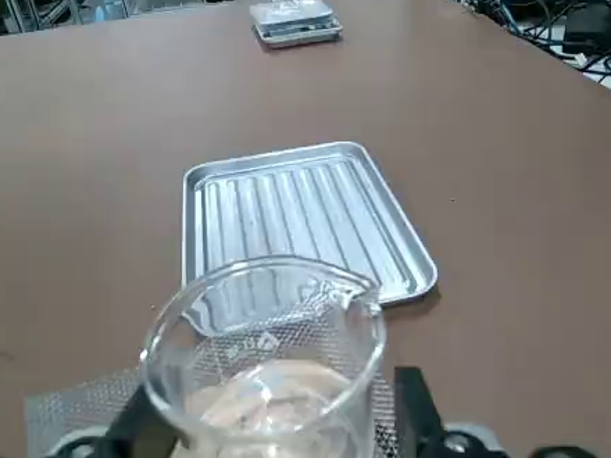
To get the tool pointing straight at the ribbed tray at pixel (318, 201), which way do I go and by how much? Use a full sentence. Lining up the fingers on the ribbed tray at pixel (318, 201) means moving them 0.7 cm right and 0.4 cm up.
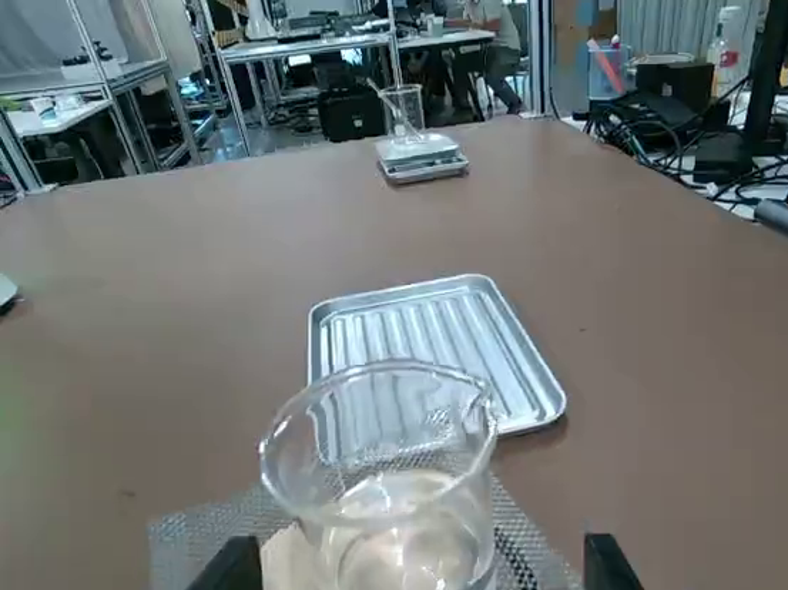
To get the tool pointing straight at the ribbed tray at pixel (458, 321), which way do I go and by how much? Use a full sentence. Lining up the fingers on the ribbed tray at pixel (458, 321) means moving them 0.7 cm right and 3.2 cm up.
